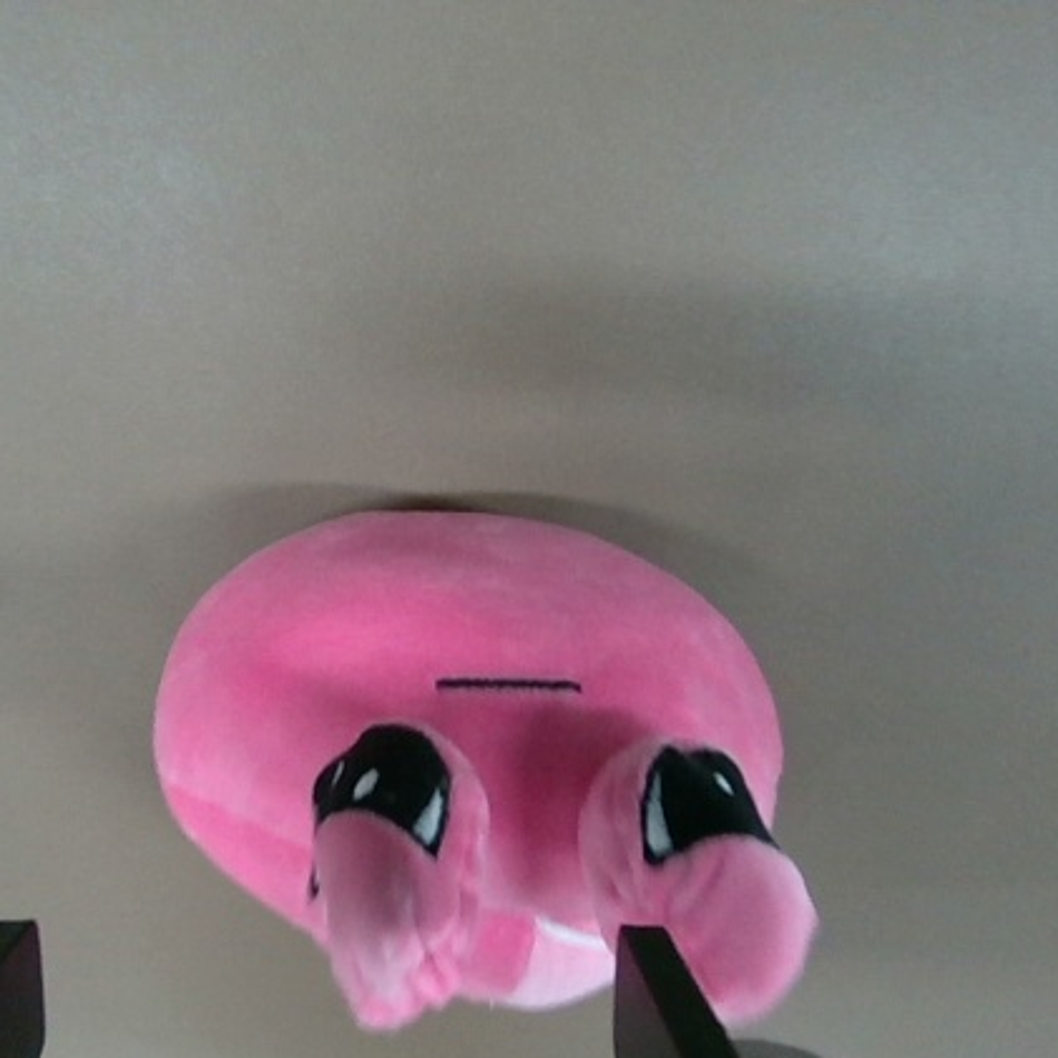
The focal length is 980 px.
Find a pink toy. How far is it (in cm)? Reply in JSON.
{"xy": [523, 735], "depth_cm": 22.8}
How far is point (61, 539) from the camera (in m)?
0.345
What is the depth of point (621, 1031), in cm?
14.6
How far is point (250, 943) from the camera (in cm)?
40.7
